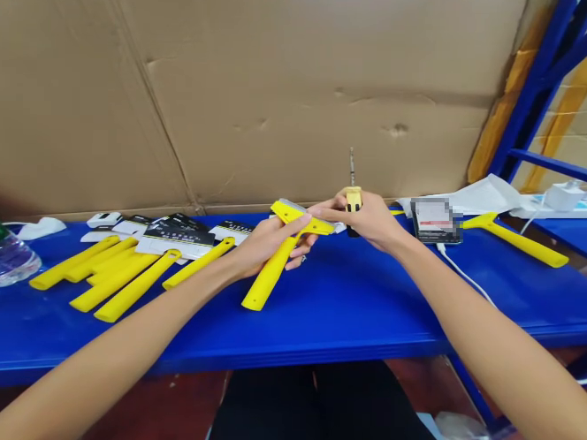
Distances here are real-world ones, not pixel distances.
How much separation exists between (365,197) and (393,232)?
0.253ft

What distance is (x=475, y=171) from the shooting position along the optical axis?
59.7cm

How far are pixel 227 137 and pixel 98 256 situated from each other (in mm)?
358

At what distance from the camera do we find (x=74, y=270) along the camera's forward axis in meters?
0.483

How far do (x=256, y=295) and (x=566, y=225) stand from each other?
2.225ft

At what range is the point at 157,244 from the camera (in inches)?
19.43

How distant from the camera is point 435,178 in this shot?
631 mm

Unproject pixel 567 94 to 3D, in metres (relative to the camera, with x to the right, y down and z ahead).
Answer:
(0.514, -0.311, 0.471)

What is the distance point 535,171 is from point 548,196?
0.350 feet

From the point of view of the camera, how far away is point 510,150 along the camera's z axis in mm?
532

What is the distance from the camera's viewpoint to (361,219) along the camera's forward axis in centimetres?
38.2

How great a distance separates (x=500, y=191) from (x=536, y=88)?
26.3 centimetres

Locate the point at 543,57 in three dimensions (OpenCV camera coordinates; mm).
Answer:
(409, -352, 410)

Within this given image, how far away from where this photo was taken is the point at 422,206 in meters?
0.579

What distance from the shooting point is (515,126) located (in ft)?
1.628

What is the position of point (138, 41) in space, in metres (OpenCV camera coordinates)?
(-0.243, -0.372, 0.434)

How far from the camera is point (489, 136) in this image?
53.1 centimetres

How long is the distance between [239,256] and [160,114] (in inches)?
14.94
